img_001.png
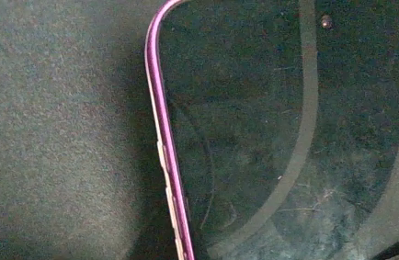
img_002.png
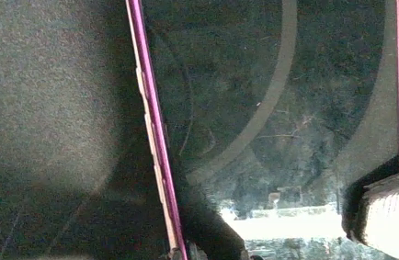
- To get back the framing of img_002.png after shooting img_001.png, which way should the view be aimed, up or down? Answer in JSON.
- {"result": "down"}
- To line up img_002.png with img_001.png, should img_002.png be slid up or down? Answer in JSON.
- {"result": "down"}
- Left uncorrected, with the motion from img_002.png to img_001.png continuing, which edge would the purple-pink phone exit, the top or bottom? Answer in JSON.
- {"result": "bottom"}
